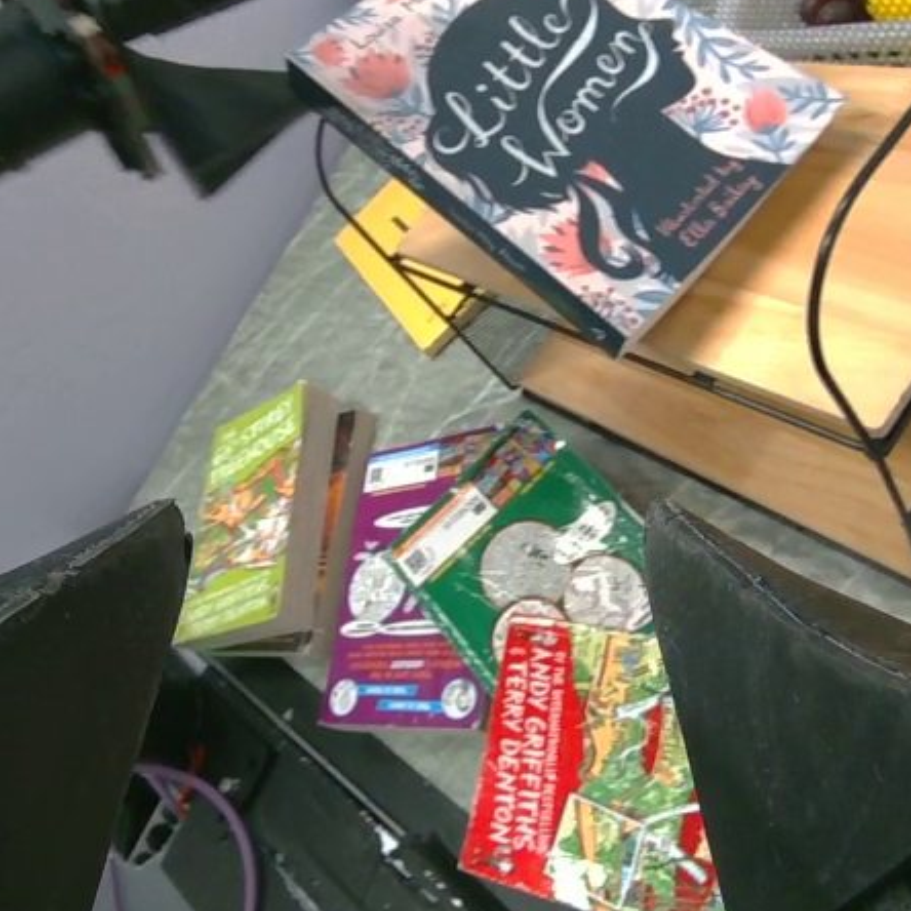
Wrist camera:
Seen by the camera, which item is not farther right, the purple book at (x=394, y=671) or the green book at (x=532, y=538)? the purple book
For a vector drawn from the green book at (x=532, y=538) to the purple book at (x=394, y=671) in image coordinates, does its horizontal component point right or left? left
